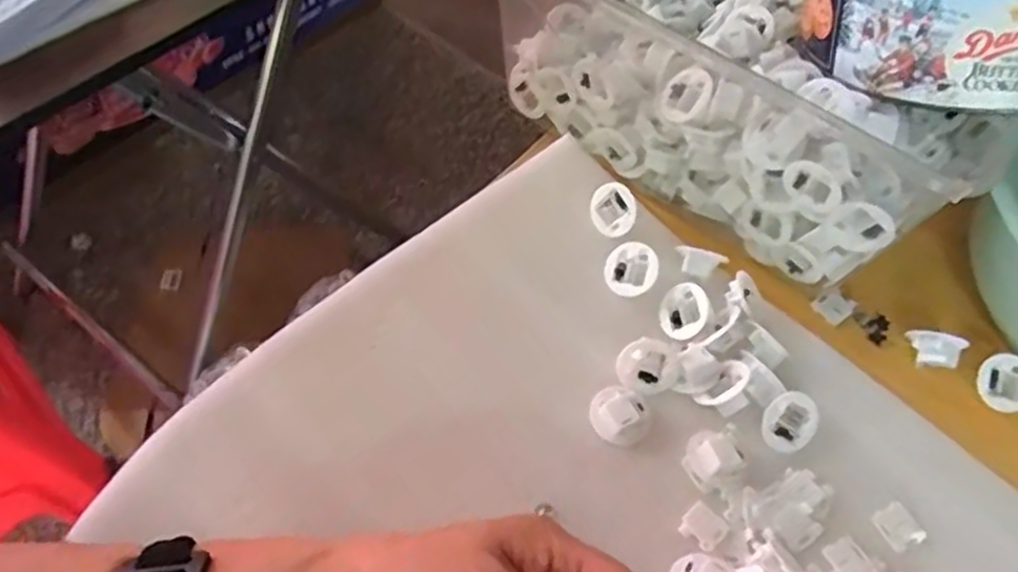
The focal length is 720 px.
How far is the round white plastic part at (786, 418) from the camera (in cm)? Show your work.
Endpoints: (791, 390), (790, 453)
True size ≈ 3.3 cm
Apparent size = √((791 − 790)² + (453 − 390)²) = 63 px
Depth = focal length × true size / apparent size = 720 × 3.3 / 63 = 37.7 cm
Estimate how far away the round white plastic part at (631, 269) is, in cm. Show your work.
Endpoints: (631, 241), (631, 297)
True size ≈ 3.4 cm
Apparent size = 297 − 241 = 56 px
Depth = focal length × true size / apparent size = 720 × 3.4 / 56 = 43.7 cm
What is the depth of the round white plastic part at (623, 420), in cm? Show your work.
Endpoints: (589, 416), (651, 416)
True size ≈ 3.3 cm
Apparent size = 651 − 589 = 62 px
Depth = focal length × true size / apparent size = 720 × 3.3 / 62 = 38.3 cm
